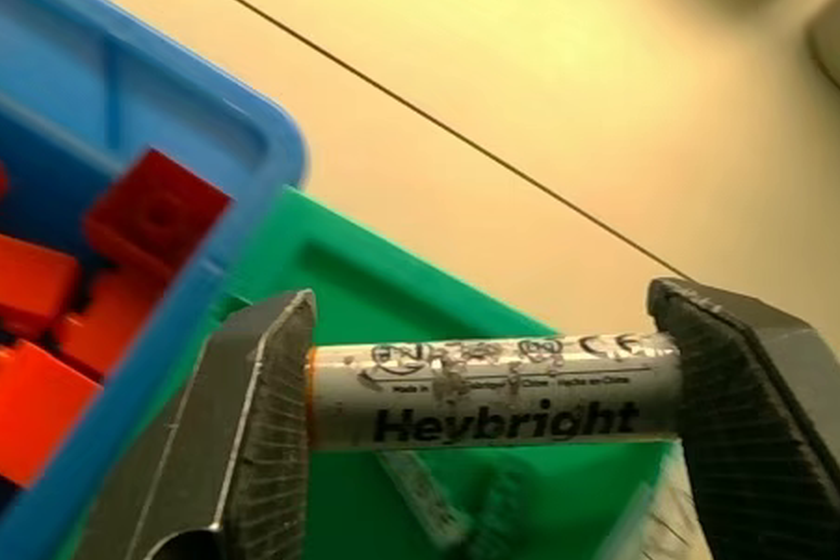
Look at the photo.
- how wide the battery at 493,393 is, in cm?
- Approximately 1.4 cm.
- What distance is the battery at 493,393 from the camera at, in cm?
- Approximately 9.4 cm.
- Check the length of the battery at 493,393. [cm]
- Approximately 4.7 cm.
